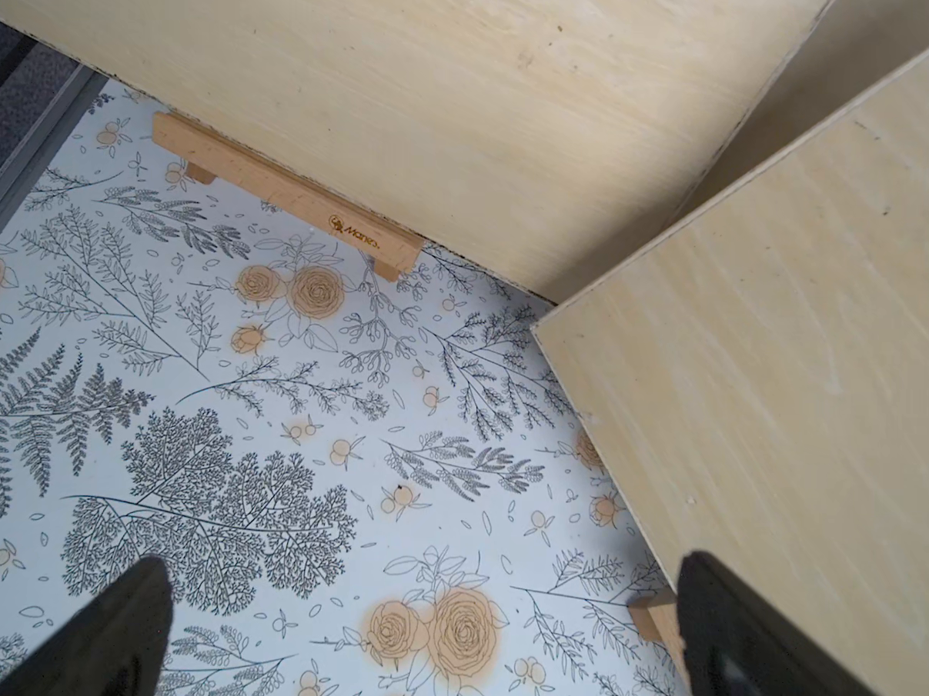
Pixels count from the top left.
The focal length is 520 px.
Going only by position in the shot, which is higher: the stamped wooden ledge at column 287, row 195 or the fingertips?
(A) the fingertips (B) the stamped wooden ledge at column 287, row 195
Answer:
(B) the stamped wooden ledge at column 287, row 195
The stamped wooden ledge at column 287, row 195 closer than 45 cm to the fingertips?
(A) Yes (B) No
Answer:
(A) Yes
